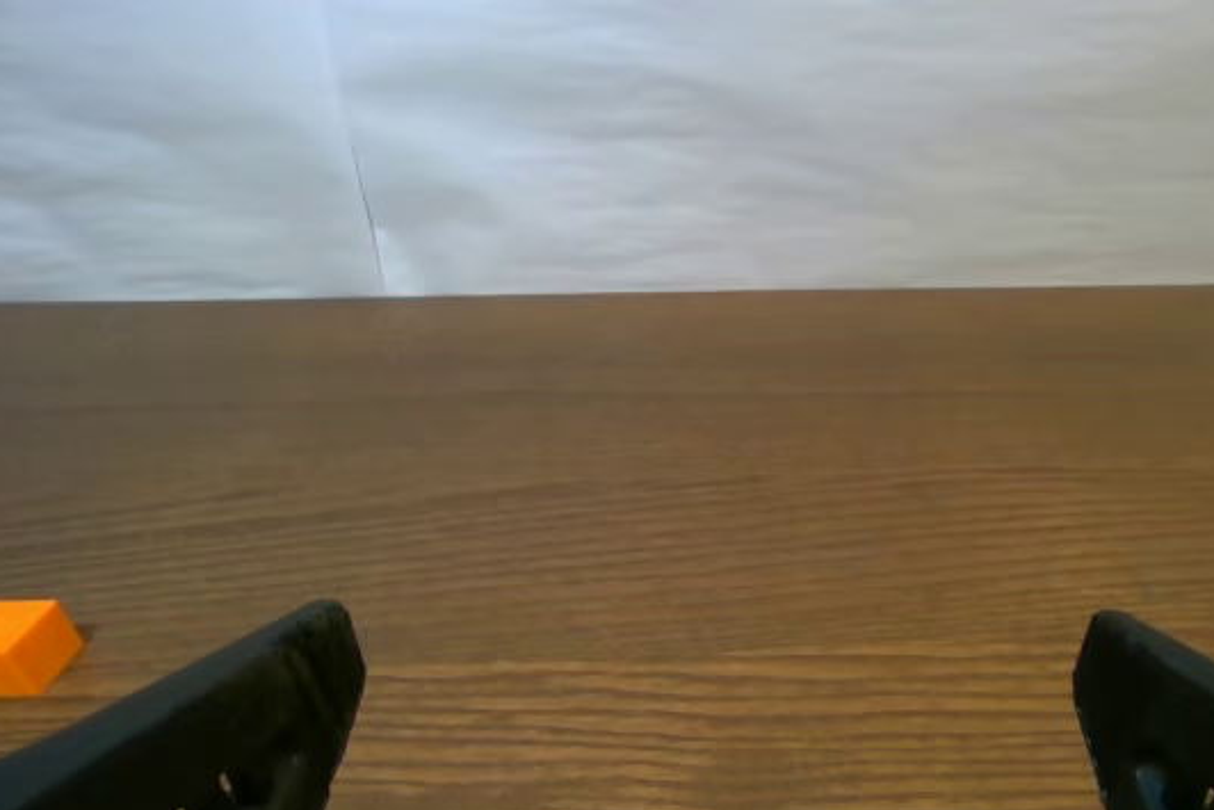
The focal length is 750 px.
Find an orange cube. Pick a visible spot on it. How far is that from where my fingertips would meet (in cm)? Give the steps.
Where the fingertips would meet: at (715, 648), depth ~ 9.9 cm
Orange cube: at (26, 646), depth ~ 29.0 cm
Ahead = object depth - fingertip depth = 29.0 - 9.9 = 19.1 cm
Right of the fingertips ~ -26.9 cm
Down from the fingertips ~ 5.9 cm
Straight-line distance = sqrt(ahead**2 + right**2 + down**2) = sqrt(19.1**2 + (-26.9)**2 + 5.9**2) = 33.5 cm
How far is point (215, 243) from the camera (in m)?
0.594
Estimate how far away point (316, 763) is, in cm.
8.9
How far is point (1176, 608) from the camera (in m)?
0.336
